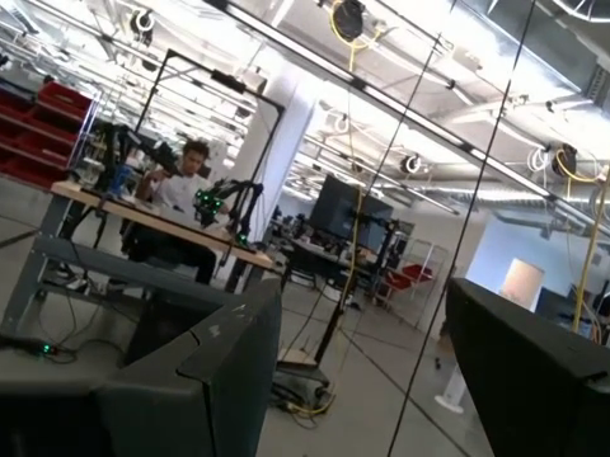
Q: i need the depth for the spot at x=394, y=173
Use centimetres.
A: 527.4 cm
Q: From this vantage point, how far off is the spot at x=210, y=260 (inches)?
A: 110.5 in
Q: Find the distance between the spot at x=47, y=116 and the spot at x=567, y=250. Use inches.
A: 236.4 in
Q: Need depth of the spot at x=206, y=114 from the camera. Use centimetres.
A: 387.7 cm
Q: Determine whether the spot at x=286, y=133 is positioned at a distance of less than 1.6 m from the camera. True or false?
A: false
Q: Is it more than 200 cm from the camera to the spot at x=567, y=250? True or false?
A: true
